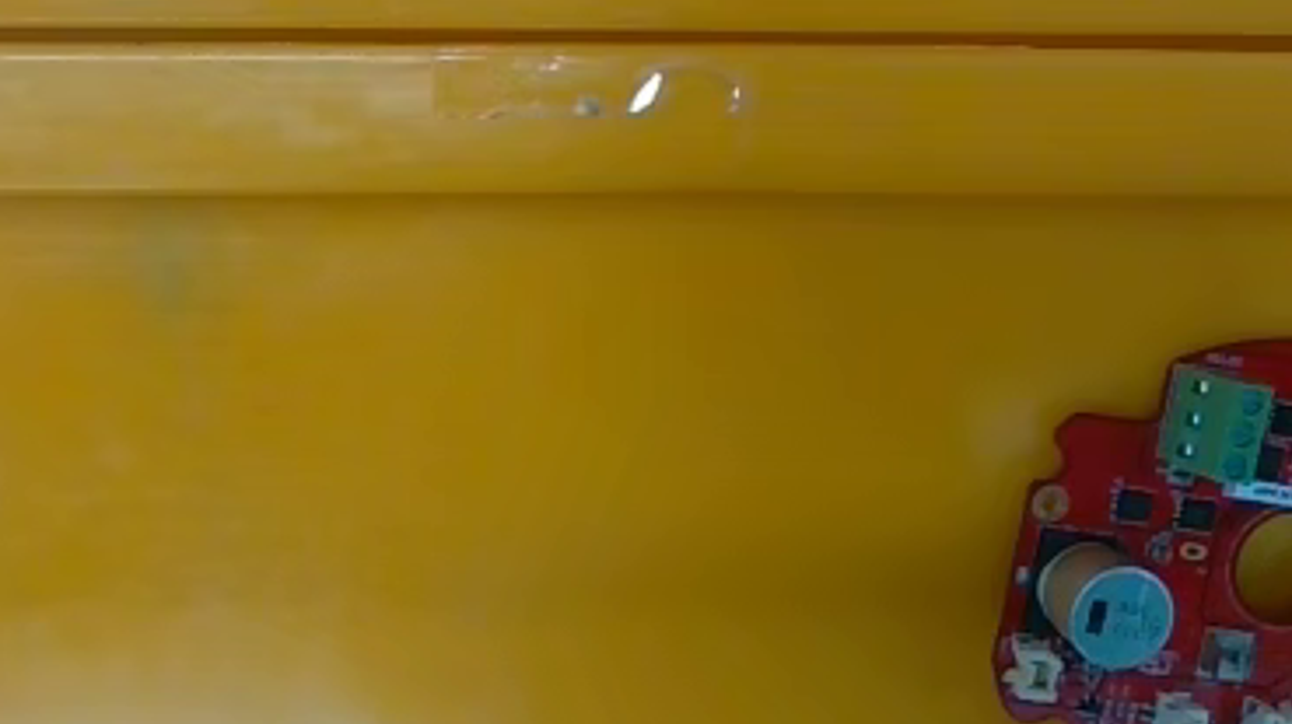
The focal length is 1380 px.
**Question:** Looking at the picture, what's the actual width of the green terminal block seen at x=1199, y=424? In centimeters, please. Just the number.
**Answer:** 1.6

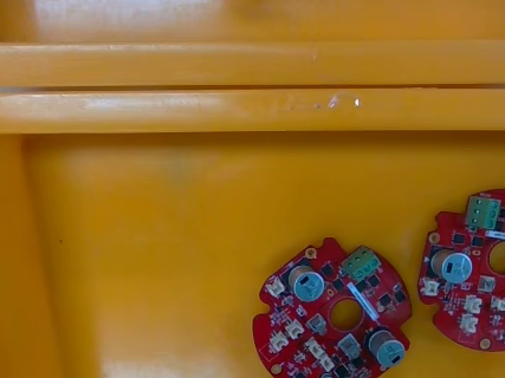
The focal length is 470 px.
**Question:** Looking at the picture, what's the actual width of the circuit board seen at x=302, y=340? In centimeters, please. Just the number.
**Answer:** 9.2

